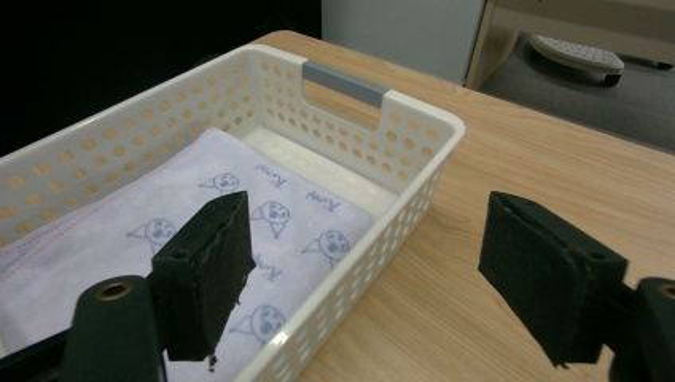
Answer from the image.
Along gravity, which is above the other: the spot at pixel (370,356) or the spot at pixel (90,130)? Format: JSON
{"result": "spot at pixel (90,130)"}

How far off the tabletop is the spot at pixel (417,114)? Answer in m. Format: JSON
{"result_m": 0.078}

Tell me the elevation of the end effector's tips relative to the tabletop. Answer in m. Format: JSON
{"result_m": 0.128}

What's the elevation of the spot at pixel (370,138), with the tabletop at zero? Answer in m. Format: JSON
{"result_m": 0.044}

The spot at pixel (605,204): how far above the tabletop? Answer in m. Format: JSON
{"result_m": 0.000}

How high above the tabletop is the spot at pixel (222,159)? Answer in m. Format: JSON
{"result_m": 0.035}

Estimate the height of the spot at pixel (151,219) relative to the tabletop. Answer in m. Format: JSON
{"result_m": 0.030}

